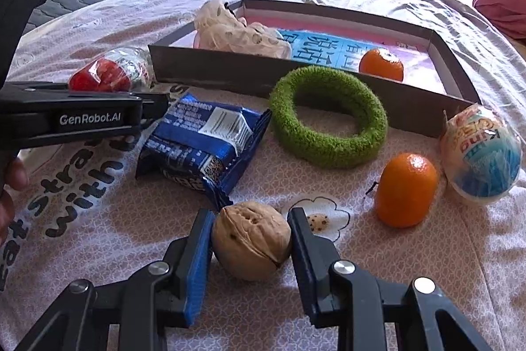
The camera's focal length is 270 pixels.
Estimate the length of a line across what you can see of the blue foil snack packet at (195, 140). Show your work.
Real size ≈ 5.9 cm
Opposite edges: (157, 124), (249, 163)
Size in pixels = sqrt((249 - 157)^2 + (163 - 124)^2) = 100 px
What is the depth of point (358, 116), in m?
0.170
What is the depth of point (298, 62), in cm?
19.1
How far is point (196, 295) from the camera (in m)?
0.072
